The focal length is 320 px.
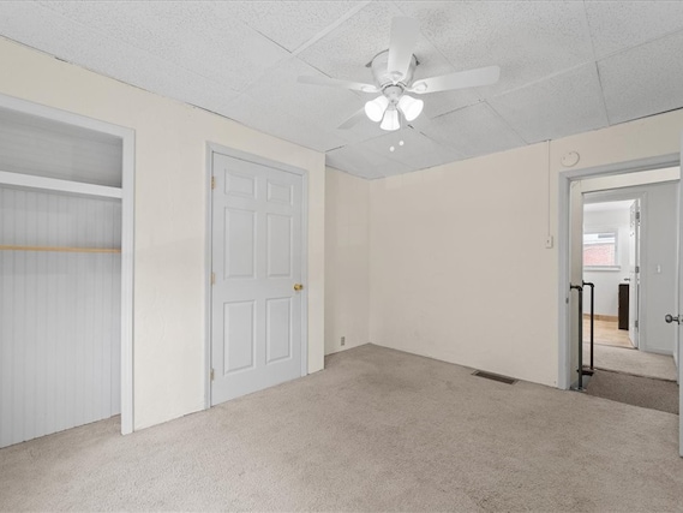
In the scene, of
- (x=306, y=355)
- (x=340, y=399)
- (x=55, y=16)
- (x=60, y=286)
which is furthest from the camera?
(x=306, y=355)

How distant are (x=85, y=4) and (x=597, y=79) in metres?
3.11

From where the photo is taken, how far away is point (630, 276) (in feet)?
19.8

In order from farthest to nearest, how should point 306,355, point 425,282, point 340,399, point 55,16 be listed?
point 425,282 → point 306,355 → point 340,399 → point 55,16

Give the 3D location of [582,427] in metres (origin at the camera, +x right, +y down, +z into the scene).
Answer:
(1.83, 1.29, 2.45)

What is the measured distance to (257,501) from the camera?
1.68 metres

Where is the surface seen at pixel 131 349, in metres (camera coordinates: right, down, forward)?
(-1.53, 0.67, 2.32)

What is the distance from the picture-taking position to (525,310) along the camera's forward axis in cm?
344

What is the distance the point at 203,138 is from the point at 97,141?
2.49 feet

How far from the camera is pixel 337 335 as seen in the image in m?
4.43

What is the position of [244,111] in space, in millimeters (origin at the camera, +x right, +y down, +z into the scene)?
(-828, -1236, 2731)

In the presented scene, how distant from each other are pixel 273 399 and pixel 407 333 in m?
2.18

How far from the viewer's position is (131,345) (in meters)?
2.33

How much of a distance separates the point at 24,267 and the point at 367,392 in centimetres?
288

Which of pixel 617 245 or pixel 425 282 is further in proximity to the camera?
pixel 617 245

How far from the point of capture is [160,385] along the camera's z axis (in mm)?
2473

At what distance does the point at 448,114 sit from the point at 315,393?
2.79m

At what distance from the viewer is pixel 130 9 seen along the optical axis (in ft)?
5.41

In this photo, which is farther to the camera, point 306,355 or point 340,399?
point 306,355

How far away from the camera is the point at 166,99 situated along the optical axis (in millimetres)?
2526

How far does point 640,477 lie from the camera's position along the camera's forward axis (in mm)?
1875

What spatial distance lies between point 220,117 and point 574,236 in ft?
12.9

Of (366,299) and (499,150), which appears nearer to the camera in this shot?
(499,150)
